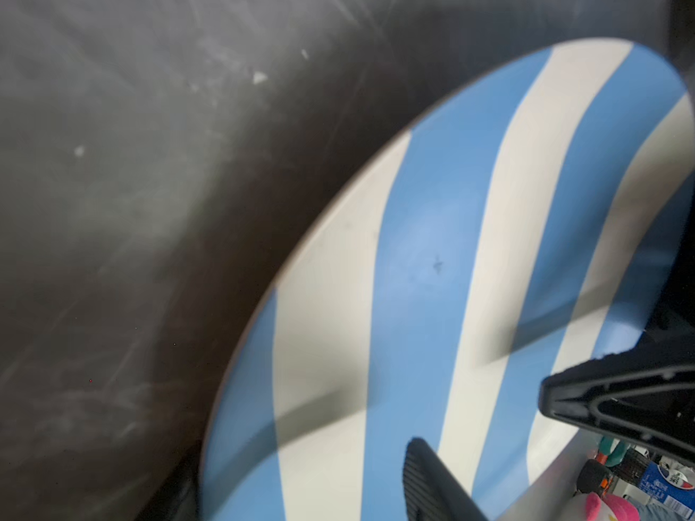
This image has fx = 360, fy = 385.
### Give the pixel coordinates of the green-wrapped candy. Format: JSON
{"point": null}

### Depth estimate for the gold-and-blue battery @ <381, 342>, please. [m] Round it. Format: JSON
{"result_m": null}

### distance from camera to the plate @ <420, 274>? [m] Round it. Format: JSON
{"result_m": 0.10}

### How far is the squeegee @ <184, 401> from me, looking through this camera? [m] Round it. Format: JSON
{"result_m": null}

